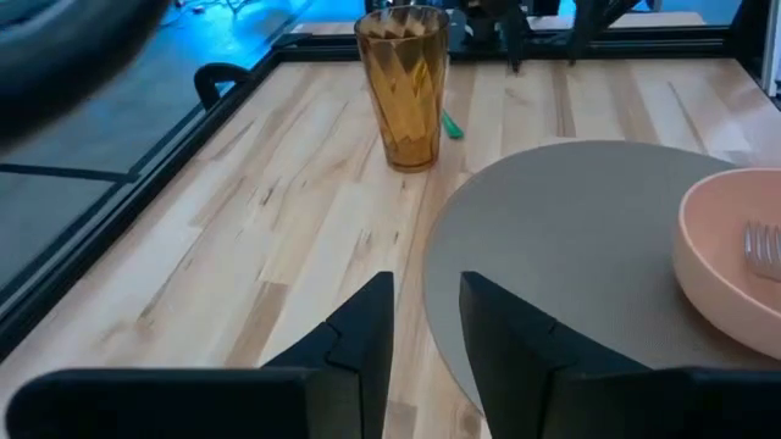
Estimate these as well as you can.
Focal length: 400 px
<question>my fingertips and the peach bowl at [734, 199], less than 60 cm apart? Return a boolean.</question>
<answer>true</answer>
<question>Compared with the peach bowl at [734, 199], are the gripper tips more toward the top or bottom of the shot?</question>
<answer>bottom</answer>
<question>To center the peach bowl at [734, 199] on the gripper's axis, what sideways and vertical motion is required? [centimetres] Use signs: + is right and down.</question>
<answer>25.9, 3.2</answer>
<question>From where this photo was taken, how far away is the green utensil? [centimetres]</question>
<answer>50.5</answer>
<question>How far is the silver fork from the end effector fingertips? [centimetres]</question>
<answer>35.1</answer>
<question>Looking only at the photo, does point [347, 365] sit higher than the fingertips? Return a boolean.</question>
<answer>false</answer>
